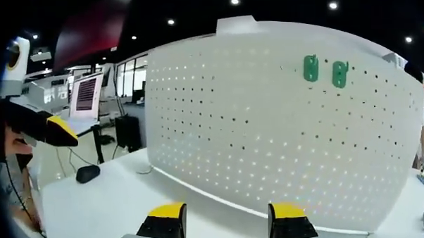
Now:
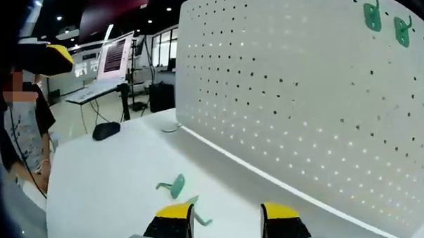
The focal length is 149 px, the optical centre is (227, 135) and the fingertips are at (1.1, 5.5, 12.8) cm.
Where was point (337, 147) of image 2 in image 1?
[298, 167]
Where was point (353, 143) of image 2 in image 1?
[312, 163]
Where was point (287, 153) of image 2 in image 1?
[256, 179]
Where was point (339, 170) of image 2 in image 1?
[303, 185]
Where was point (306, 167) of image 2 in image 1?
[275, 188]
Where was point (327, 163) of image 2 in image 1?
[292, 180]
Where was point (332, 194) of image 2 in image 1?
[301, 205]
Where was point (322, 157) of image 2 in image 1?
[287, 177]
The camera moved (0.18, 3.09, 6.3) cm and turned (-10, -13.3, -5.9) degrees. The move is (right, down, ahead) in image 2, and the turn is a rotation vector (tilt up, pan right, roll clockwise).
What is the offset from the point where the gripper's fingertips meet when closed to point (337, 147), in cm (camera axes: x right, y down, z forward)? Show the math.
In image 1: (298, 167)
Lens distortion: too large to triangulate
Estimated depth ≈ 16.8 cm
Right of the camera ≈ 15.6 cm
Down from the camera ≈ 1.7 cm
Offset = (right, down, depth) - fingertips = (15.6, 1.7, 16.8) - (1.1, 5.5, 12.8) = (14.5, -3.8, 4.0) cm
If I closed now, would that point be between the fingertips? no
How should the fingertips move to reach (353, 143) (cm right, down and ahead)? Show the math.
In image 1: (312, 163)
Lens distortion: too large to triangulate
Estimated depth ≈ 15.0 cm
Right of the camera ≈ 17.5 cm
Down from the camera ≈ 1.1 cm
Offset = (right, down, depth) - fingertips = (17.5, 1.1, 15.0) - (1.1, 5.5, 12.8) = (16.4, -4.4, 2.2) cm
If I closed now, would that point be between the fingertips? no
